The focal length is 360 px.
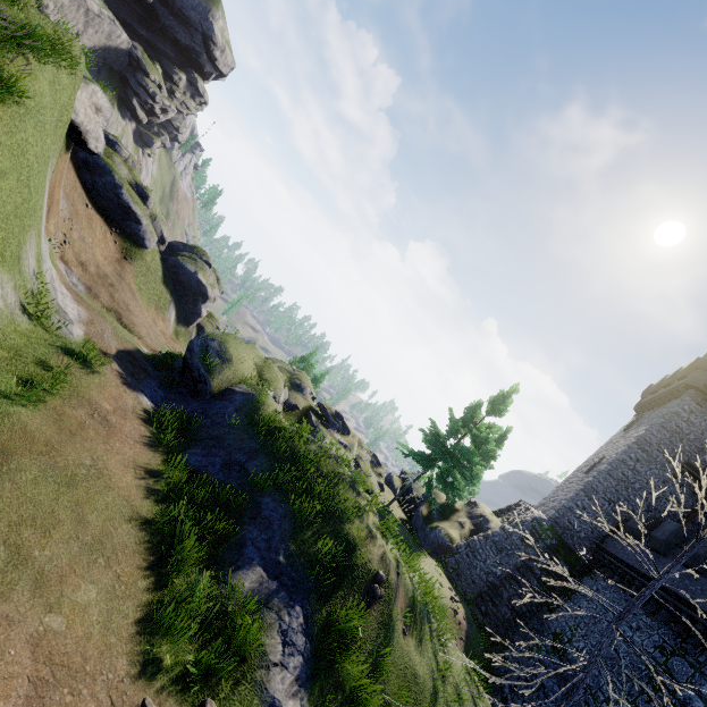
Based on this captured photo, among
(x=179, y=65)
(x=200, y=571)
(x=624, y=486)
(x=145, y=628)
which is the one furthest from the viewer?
(x=179, y=65)

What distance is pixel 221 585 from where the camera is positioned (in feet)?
24.8

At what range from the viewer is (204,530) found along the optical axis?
918cm

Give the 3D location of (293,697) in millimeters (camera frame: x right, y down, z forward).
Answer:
(-1160, 6598, 6965)

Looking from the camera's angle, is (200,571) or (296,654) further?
(200,571)

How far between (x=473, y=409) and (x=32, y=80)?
25261 mm

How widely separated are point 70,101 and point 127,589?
16.8 metres

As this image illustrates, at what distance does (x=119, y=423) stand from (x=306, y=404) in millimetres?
16200

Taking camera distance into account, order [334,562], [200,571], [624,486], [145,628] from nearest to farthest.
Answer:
1. [145,628]
2. [200,571]
3. [334,562]
4. [624,486]

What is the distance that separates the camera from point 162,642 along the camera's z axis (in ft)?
21.2

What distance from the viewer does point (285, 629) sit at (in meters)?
7.90

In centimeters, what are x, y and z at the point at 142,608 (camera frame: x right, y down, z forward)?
(-389, 470, 668)

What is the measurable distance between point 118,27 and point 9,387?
61.2 meters

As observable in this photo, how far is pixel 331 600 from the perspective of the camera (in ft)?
29.6

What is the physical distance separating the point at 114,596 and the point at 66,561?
1028mm

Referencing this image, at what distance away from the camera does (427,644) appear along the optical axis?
1190cm

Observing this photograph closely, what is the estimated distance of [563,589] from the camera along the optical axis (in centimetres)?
2383

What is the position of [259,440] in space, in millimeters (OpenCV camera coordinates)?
(-3355, 3113, 12886)

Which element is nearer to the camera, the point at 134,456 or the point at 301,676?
the point at 301,676

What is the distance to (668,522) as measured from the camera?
1920 centimetres

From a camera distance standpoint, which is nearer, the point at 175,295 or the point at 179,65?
the point at 175,295

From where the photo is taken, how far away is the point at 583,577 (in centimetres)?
2324

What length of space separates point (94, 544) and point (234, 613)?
10.4 feet
